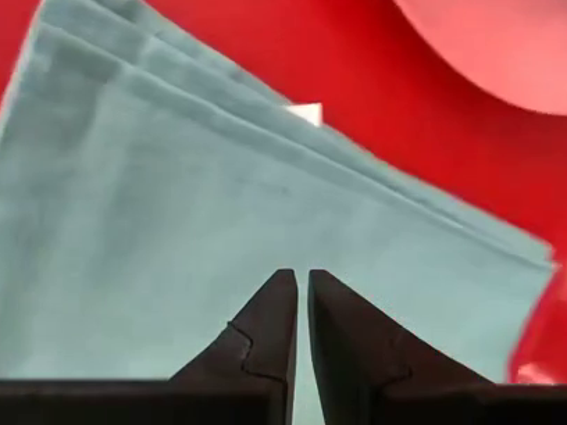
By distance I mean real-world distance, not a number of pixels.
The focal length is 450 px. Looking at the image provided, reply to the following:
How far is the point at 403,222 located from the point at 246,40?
0.092 meters

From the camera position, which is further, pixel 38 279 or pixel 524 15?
pixel 524 15

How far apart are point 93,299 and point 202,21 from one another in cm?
9.2

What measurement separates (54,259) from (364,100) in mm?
116

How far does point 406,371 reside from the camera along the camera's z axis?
0.062m

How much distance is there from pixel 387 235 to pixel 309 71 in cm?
7.0

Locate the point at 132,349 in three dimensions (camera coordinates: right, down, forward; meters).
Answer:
(-0.049, 0.045, 0.145)

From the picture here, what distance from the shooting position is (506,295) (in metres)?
0.213

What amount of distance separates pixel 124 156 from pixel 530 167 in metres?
0.174

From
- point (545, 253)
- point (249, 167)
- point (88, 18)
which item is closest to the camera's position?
point (88, 18)

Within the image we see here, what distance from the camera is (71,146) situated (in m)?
0.121

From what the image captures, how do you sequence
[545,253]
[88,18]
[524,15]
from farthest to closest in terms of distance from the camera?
[545,253]
[524,15]
[88,18]

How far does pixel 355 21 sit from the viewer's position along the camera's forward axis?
0.158 meters

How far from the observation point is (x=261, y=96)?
144 mm

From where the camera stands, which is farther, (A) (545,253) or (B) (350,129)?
(A) (545,253)

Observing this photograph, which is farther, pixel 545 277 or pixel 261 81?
pixel 545 277

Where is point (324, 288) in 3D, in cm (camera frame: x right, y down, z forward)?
(0.8, 1.6, 9.4)

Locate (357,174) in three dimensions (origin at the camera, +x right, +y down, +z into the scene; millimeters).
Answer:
(27, -14, 167)

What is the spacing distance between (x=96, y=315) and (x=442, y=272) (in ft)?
0.457

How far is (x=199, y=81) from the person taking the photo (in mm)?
132

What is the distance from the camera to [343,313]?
82 mm

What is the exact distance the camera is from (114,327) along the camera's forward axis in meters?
0.140

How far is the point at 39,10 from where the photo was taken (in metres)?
0.119
